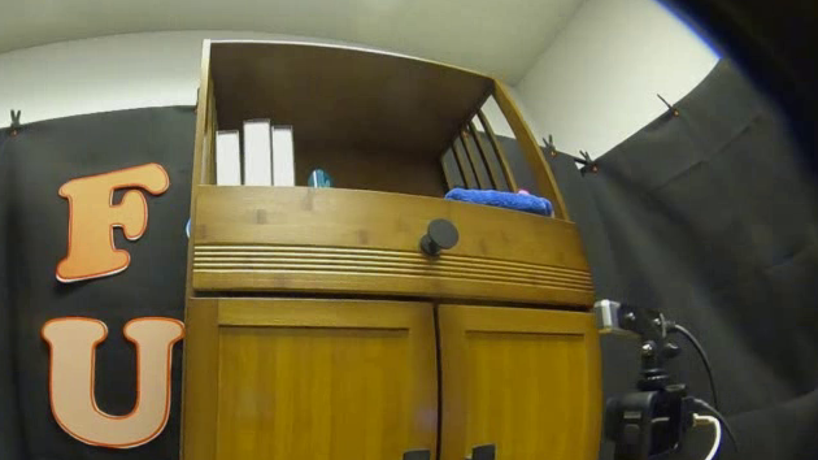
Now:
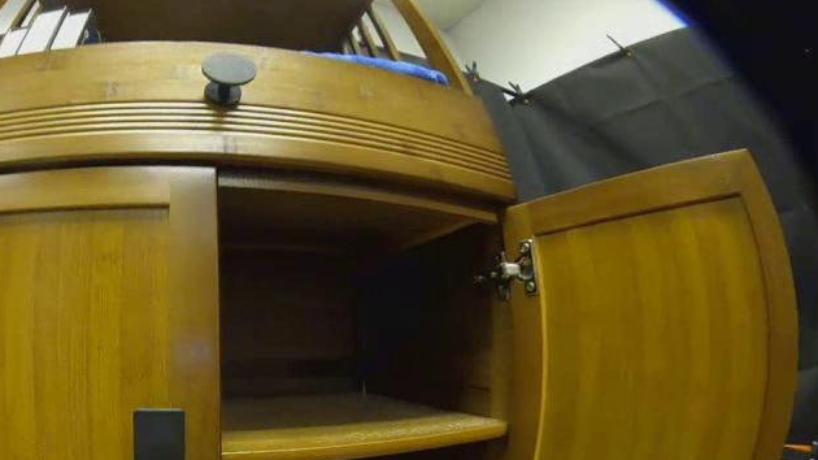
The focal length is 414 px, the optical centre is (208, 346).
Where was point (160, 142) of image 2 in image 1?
[400, 283]
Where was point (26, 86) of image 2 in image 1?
[296, 223]
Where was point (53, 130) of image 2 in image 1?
[330, 267]
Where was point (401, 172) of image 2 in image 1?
[529, 299]
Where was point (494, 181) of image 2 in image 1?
[581, 294]
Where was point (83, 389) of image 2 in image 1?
[360, 443]
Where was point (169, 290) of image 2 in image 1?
[411, 382]
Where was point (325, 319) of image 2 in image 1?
hidden
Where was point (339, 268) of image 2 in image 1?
hidden
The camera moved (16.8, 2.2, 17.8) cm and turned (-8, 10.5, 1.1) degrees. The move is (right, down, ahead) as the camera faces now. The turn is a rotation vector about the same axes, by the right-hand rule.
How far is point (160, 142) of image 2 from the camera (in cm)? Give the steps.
Same point in image 1: (400, 283)
Lens distortion: too large to triangulate
Estimated depth ≈ 26.1 cm
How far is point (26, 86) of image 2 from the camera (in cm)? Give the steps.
Same point in image 1: (296, 223)
Lens distortion: too large to triangulate
Estimated depth ≈ 25.6 cm
